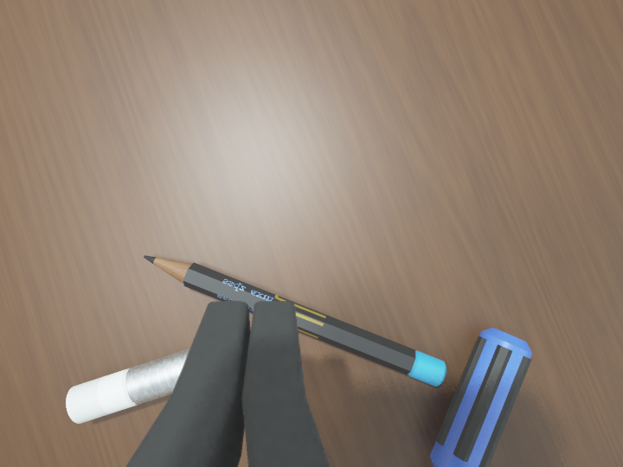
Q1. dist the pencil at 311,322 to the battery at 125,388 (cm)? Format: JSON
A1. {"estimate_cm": 7.3}

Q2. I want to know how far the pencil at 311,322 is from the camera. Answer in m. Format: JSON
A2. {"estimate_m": 0.162}

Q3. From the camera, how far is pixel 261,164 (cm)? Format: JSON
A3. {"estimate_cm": 17.6}

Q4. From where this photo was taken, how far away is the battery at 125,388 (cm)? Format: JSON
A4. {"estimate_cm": 15.7}

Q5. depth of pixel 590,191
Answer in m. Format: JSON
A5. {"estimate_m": 0.173}

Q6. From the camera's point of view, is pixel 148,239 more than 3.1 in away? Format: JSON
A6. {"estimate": true}

